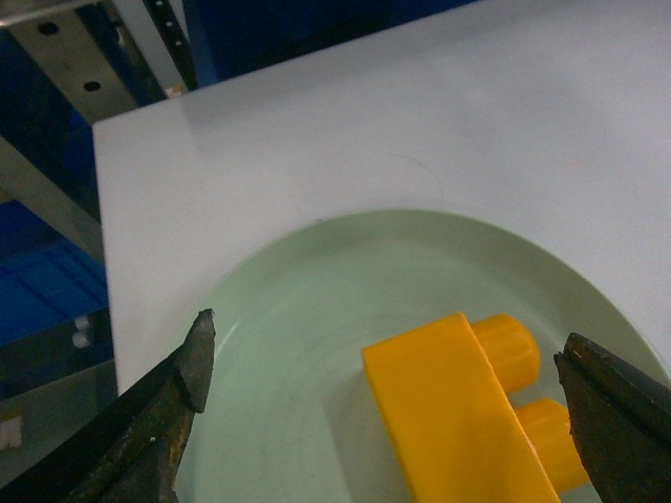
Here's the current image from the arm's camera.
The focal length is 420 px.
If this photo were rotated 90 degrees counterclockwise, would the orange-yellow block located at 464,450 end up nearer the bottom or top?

top

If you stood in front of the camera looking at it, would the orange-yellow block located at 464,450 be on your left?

yes

